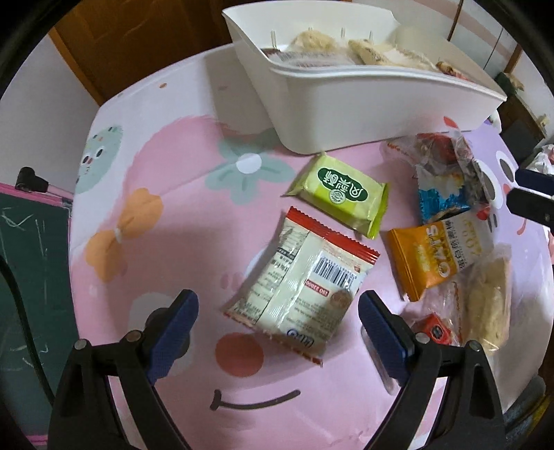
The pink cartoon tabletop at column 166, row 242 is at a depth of 155 mm.
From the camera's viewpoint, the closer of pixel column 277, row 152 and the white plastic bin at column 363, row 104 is the white plastic bin at column 363, row 104.
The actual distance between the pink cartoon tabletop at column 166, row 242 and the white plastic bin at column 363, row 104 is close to 178 mm.
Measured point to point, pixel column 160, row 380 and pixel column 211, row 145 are 211 mm apart.
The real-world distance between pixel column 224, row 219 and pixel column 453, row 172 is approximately 196 mm.
